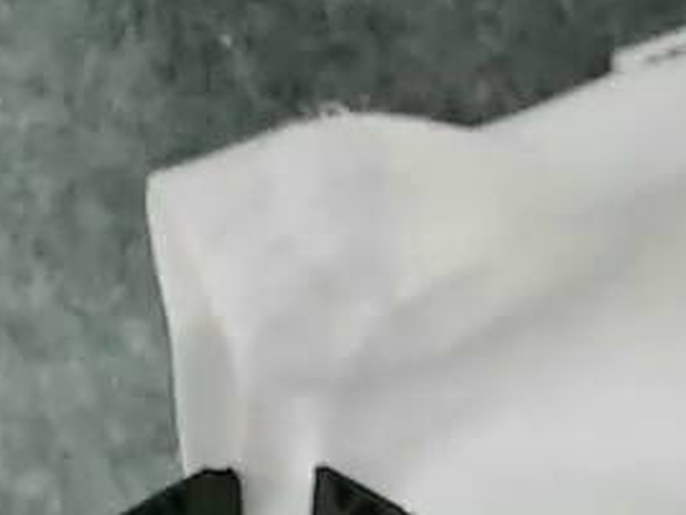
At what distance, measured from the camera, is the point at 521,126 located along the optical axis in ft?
0.426

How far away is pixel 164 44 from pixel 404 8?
1.06 inches

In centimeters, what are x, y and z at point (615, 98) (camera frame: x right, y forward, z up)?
(3.0, 13.0, 1.8)

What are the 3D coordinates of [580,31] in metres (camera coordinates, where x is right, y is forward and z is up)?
(0.026, 0.130, 0.025)

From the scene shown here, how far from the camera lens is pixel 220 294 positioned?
0.435ft

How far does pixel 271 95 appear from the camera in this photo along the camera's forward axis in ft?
0.430

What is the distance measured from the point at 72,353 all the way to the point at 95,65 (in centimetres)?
3.5

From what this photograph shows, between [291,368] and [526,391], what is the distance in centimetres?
2.8

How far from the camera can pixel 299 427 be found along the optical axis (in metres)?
0.136

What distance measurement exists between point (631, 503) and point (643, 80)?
0.051 metres

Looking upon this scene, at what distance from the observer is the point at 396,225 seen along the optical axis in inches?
5.08

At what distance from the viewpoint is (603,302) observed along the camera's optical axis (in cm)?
13.4

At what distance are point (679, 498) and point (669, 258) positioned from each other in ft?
0.100

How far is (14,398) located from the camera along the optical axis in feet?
0.459

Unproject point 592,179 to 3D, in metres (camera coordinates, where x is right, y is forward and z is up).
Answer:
(0.028, 0.130, 0.009)

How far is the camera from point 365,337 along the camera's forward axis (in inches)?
5.24

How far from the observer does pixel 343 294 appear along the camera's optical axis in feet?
0.431
